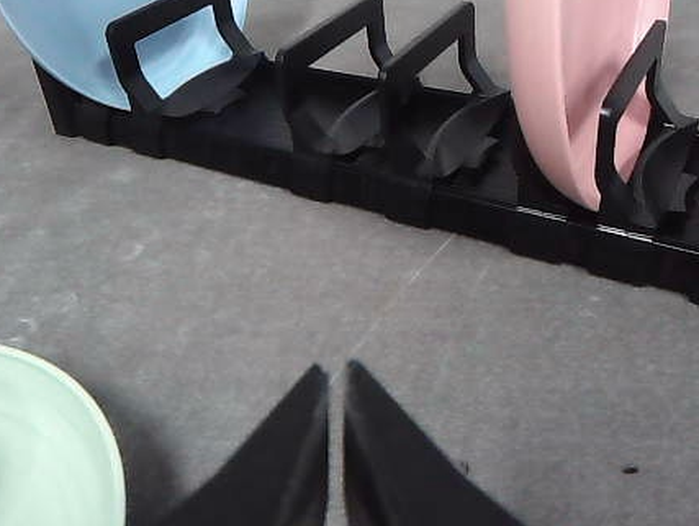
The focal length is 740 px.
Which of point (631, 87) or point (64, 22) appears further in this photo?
point (64, 22)

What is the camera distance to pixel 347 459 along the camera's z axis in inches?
4.30

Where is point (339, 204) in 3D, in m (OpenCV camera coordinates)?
(-0.005, -0.031, 0.387)

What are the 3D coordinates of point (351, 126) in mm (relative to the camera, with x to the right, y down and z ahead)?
(1, -79, 424)

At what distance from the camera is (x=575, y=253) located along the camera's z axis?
330 millimetres

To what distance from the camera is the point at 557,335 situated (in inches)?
11.86

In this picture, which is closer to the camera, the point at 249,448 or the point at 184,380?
the point at 249,448

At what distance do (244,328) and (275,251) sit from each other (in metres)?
0.054

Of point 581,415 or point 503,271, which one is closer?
point 581,415

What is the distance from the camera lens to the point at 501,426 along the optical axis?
267 millimetres

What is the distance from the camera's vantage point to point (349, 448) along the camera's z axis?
0.106 meters

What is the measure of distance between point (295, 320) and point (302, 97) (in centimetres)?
12.6

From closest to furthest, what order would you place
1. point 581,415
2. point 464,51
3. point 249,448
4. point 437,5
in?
point 249,448
point 581,415
point 464,51
point 437,5

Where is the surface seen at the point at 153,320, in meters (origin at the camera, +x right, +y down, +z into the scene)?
(-0.085, 0.025, 0.323)

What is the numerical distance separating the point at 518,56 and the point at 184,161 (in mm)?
234

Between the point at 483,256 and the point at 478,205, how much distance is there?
24 millimetres

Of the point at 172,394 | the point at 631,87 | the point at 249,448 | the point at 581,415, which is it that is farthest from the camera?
the point at 631,87

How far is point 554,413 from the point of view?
27.0 cm

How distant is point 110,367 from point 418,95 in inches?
9.57

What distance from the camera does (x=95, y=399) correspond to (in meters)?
0.290

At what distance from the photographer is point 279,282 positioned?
1.111 feet

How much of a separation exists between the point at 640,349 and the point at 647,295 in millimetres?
34

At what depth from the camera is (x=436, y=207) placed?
35.9 centimetres
